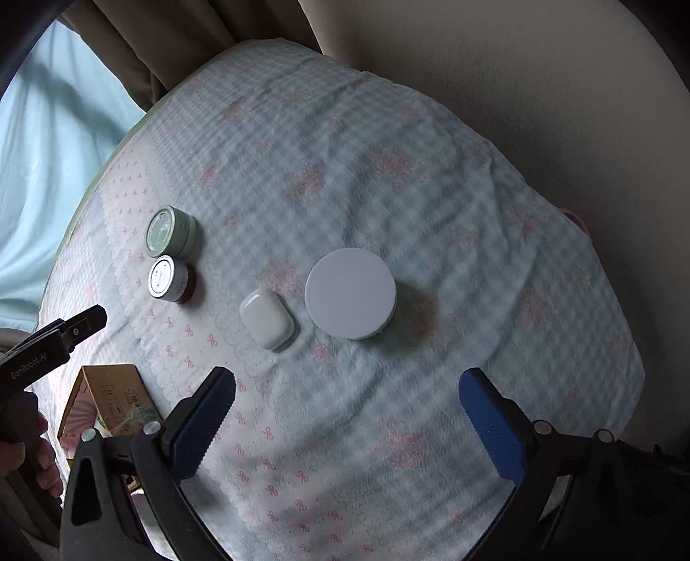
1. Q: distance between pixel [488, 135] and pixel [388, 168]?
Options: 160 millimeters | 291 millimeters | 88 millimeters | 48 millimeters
291 millimeters
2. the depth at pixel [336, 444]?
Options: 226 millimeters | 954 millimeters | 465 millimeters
226 millimeters
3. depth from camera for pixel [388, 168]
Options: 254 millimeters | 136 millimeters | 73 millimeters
254 millimeters
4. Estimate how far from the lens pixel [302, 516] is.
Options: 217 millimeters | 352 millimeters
217 millimeters
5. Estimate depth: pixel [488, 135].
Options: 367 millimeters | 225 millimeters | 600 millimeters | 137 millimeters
367 millimeters
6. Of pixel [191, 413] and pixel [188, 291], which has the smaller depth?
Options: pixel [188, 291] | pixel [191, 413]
pixel [191, 413]
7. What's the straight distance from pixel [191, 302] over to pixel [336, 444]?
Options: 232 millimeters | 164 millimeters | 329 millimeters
232 millimeters
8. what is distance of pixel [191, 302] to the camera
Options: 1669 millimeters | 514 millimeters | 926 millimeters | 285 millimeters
285 millimeters
